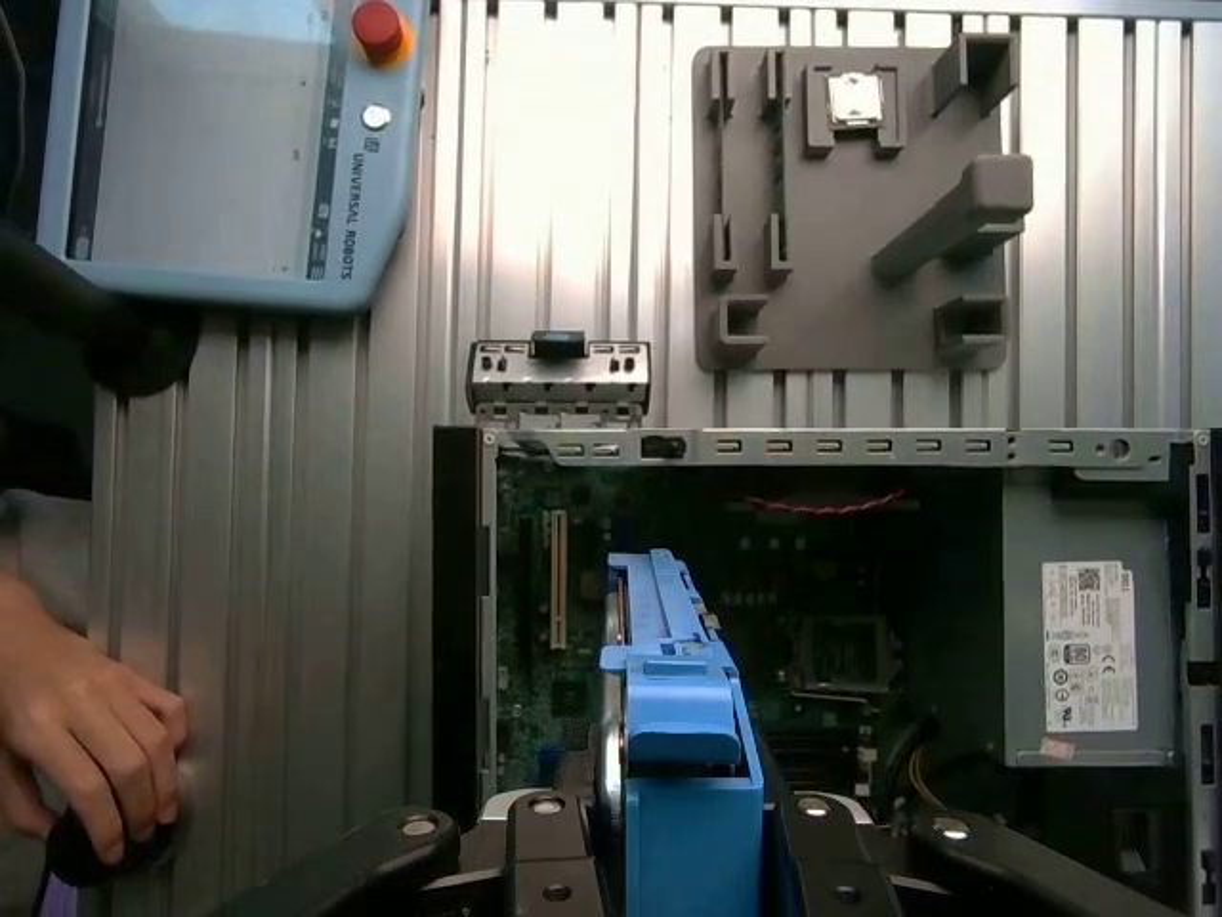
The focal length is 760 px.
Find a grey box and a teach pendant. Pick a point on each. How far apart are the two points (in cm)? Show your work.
Grey box: at (1098, 526), depth ≈ 34.5 cm
Teach pendant: at (210, 134), depth ≈ 47.4 cm
Gap in the image plane ≈ 53.4 cm
Depth gap = 47.4 − 34.5 = 12.9 cm
Straight-line distance = √(gap in the image plane² + depth gap²) = √(53.4² + 12.9²) = 54.9 cm
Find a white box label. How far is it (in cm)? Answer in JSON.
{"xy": [1087, 646], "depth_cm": 34.4}
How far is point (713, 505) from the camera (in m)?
0.482
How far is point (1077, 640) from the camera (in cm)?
34.4
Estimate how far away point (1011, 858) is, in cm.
9.7
